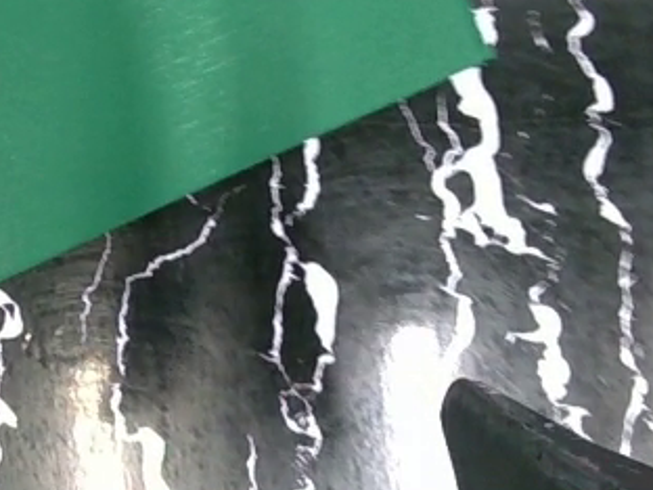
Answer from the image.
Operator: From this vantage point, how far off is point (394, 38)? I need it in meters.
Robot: About 0.253 m
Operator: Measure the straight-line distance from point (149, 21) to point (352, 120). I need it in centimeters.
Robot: About 6.8 cm
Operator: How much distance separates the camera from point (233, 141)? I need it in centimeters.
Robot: About 24.8 cm
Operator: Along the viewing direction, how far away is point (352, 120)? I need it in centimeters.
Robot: About 25.6 cm
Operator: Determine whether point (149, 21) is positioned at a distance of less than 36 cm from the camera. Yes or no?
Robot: Yes
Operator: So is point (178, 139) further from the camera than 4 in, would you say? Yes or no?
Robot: Yes
